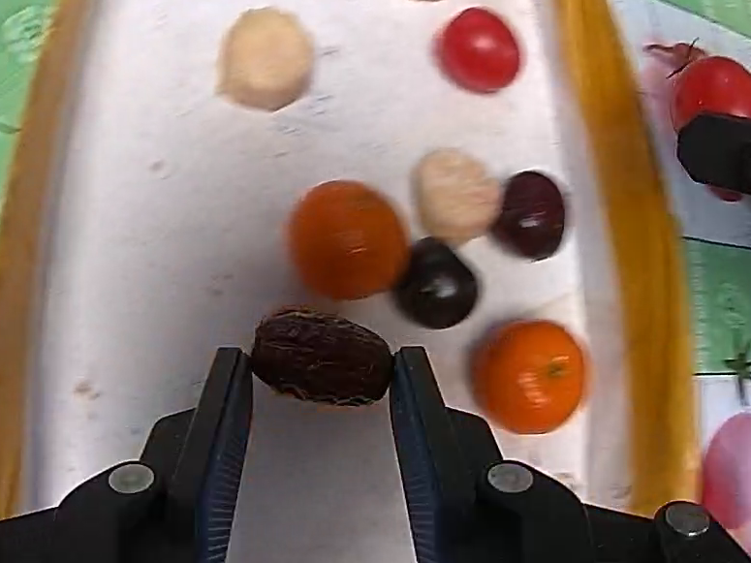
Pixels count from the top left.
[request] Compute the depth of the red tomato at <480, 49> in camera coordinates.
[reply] 20.1 cm
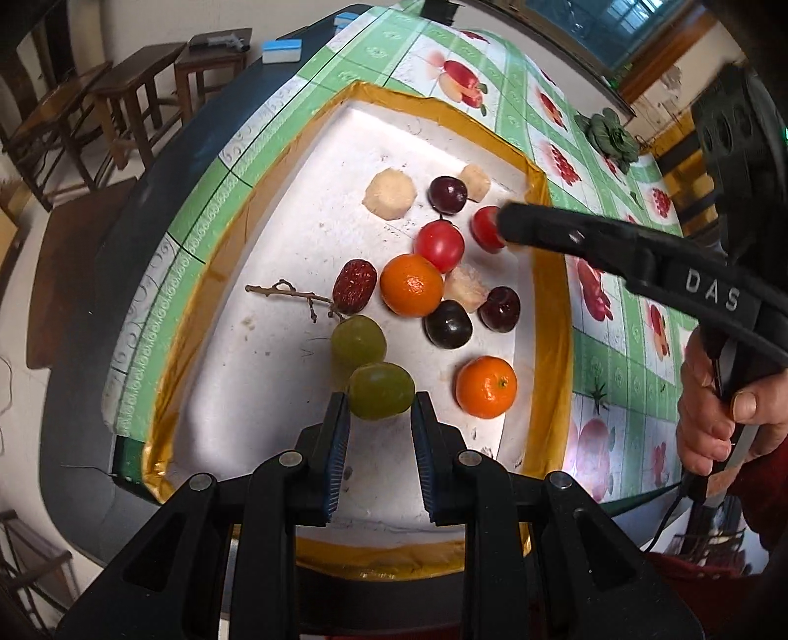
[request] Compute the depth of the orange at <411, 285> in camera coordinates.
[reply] 15.0 cm
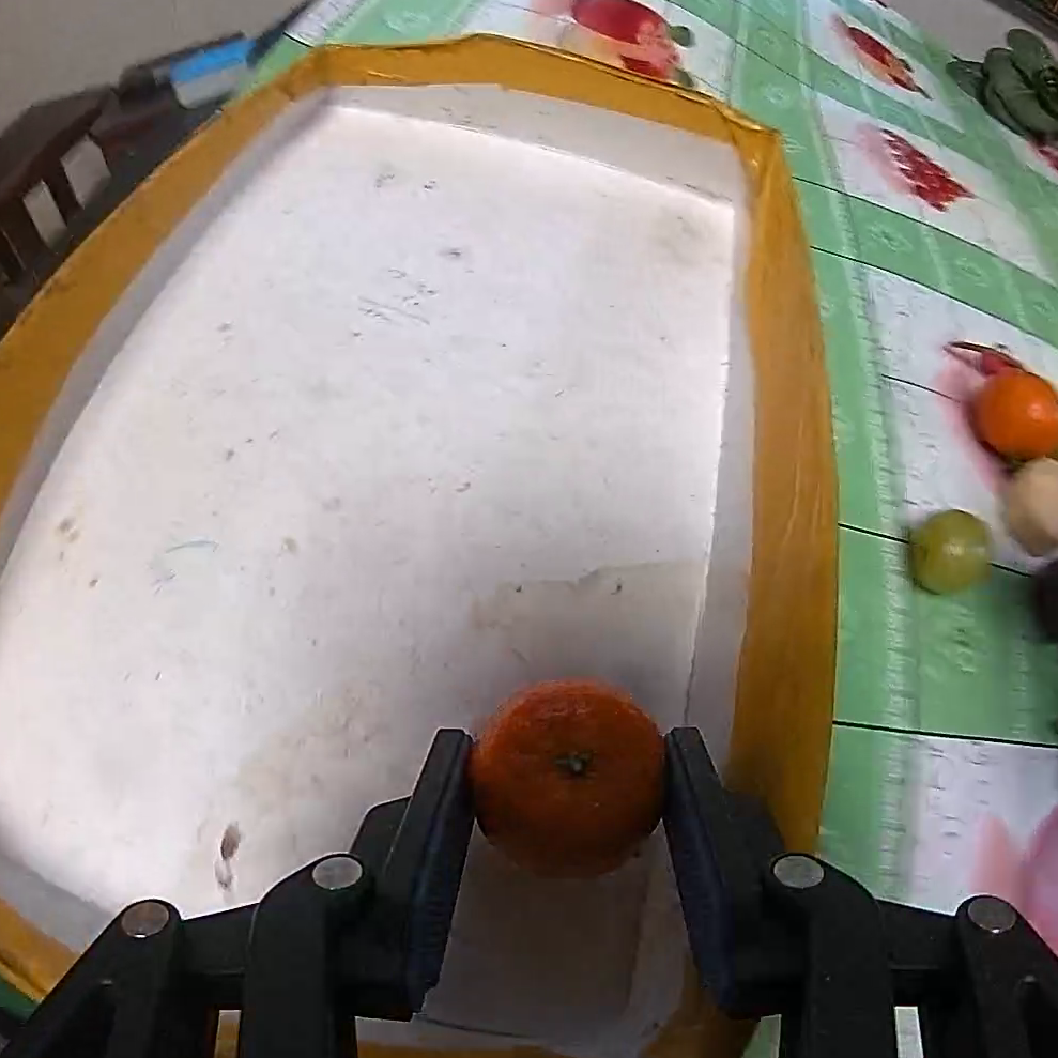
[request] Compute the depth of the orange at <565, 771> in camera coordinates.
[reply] 10.2 cm
